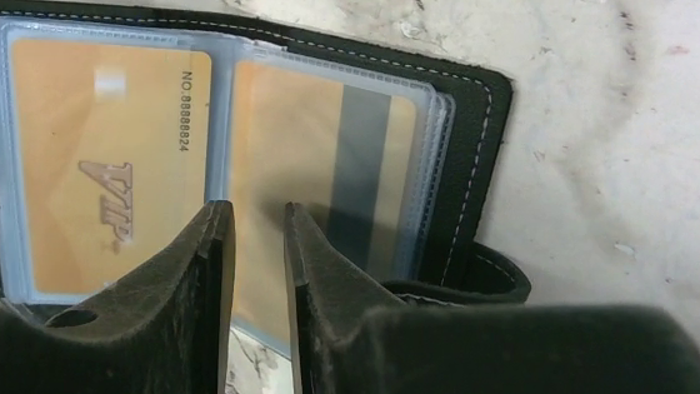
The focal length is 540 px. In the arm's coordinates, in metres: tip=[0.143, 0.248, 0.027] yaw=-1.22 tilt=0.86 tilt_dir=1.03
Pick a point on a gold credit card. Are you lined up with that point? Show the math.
Gold credit card: pixel (113, 101)
Going straight down, the gripper lands at: (277, 205)
Offset right in the image: about -0.039 m
Offset up in the image: about 0.030 m
Image right, in the arm's axes = (cos(yaw), sin(yaw)) = (cos(-1.22), sin(-1.22)) = (0.344, -0.939)
Image up, in the arm's axes = (-sin(yaw), cos(yaw)) = (0.939, 0.344)
Move = offset right * image right + offset up * image up = -0.039 * (0.344, -0.939) + 0.030 * (0.939, 0.344) = (0.015, 0.047) m
Target = tip + move = (0.143, 0.248) + (0.015, 0.047) = (0.158, 0.295) m
Length of the move = sqrt(0.015^2 + 0.047^2) = 0.049 m
Lined up (within 0.02 m)? 0.049 >= 0.02, so no
